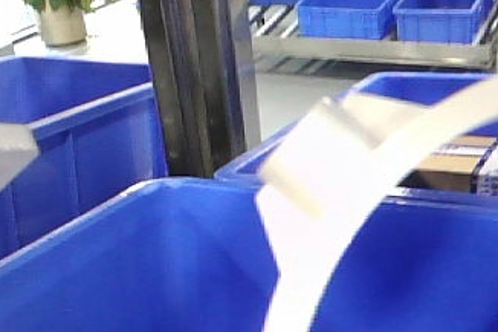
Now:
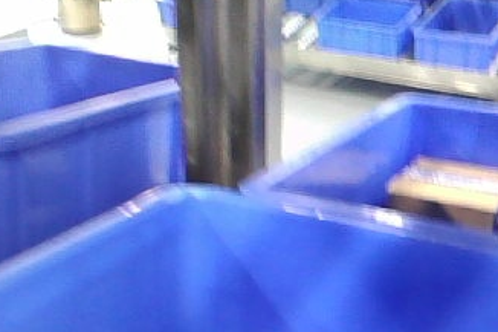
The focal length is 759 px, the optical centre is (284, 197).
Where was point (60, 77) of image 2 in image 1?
[40, 87]
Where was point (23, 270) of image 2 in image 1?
[5, 267]
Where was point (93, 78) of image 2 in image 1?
[73, 86]
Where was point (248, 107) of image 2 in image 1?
[222, 99]
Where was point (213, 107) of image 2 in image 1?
[188, 101]
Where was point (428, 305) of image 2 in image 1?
[401, 265]
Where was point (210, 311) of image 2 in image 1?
[197, 295]
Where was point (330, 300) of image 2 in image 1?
hidden
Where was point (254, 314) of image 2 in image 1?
[239, 293]
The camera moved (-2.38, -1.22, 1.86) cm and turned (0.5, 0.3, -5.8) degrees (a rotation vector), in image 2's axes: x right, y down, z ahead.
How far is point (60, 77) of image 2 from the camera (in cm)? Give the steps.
Same point in image 1: (40, 87)
Lens distortion: small
With the camera's turn undone = (40, 87) rotated by (-0.5, -0.3, 5.8) degrees = (48, 69)
Parallax in x = 48 - 60 = -12 px
Pixels from centre = 48 - 284 = -236 px
Depth = (focal length · move right - pixels from centre · move ahead) / parallax = (759 · (-2.38) - (-236) · 1.86) / (-12) = (-1806.42 - (-438.96)) / (-12) = -1367.46 / (-12) = 114.0 cm
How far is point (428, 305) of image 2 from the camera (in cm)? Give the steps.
Same point in image 1: (401, 265)
Lens distortion: small
With the camera's turn undone = (401, 265) rotated by (-0.5, -0.3, 5.8) degrees = (389, 283)
Parallax in x = 389 - 428 = -39 px
Pixels from centre = 389 - 284 = 105 px
Depth = (focal length · move right - pixels from centre · move ahead) / parallax = (759 · (-2.38) - 105 · 1.86) / (-39) = (-1806.42 - 195.3) / (-39) = -2001.72 / (-39) = 51.3 cm
